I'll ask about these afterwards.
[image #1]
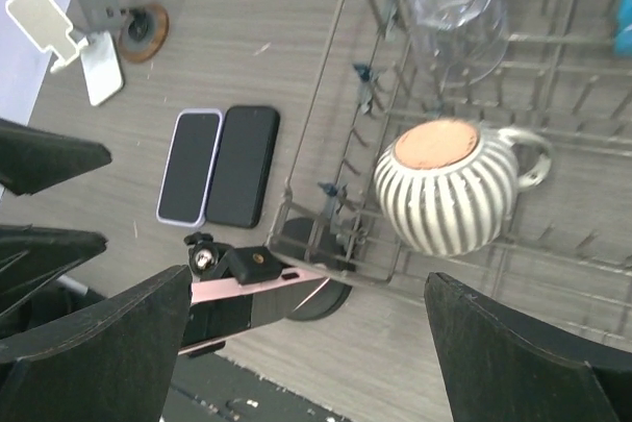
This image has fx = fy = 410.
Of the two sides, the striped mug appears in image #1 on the right.
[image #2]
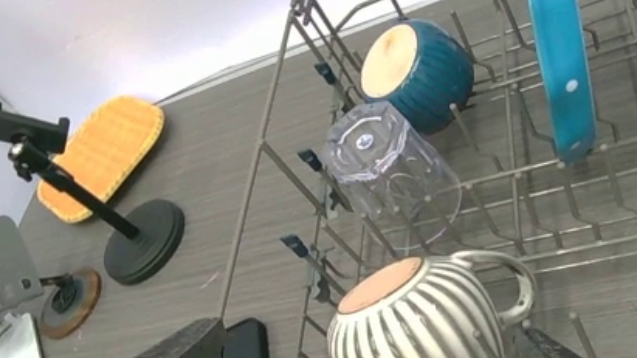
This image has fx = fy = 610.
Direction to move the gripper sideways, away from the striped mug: left.
